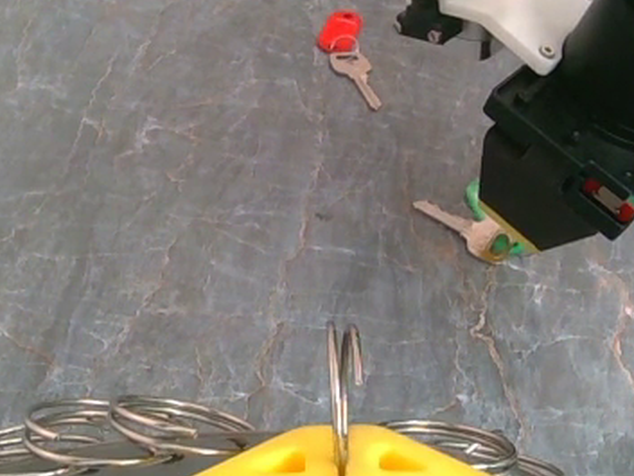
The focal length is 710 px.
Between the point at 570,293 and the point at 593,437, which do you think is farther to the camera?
the point at 570,293

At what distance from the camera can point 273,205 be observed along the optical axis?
34.6cm

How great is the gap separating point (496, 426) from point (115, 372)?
0.502ft

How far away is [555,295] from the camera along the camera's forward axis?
0.34 m

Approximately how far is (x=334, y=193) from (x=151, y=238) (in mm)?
94

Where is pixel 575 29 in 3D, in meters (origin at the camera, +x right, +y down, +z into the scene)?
(0.091, -0.073, 0.242)

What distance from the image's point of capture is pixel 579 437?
291mm

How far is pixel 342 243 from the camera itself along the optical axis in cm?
33.7

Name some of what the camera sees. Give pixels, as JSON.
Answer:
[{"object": "keyring", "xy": [126, 437]}]

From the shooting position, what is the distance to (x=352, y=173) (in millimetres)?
370

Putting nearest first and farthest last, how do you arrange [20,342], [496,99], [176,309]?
[496,99] < [20,342] < [176,309]

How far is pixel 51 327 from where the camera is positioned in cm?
28.5

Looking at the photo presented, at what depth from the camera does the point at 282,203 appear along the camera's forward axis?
0.35 metres

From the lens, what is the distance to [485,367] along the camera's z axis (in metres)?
0.31

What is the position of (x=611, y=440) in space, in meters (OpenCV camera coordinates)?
(0.122, 0.084, 0.292)

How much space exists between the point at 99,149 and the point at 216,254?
0.09 m

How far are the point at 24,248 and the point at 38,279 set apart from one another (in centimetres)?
1.8

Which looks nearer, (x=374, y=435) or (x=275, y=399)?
(x=374, y=435)
